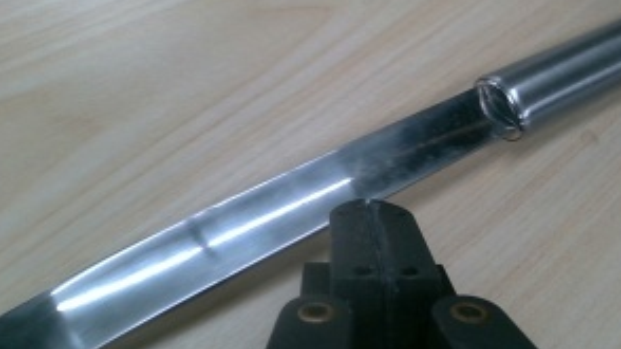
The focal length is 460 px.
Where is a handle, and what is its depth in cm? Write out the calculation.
Location: (535, 87)
Edge pixels: (592, 32), (618, 83)
Apparent size = sqrt((618 - 592)^2 + (83 - 32)^2) = 57 px
True size: about 1.8 cm
Distance = focal length * true size / apparent size = 460 * 1.8 / 57 = 14.5 cm
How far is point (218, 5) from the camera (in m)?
0.147
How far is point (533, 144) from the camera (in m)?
0.142
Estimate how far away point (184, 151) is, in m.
0.125
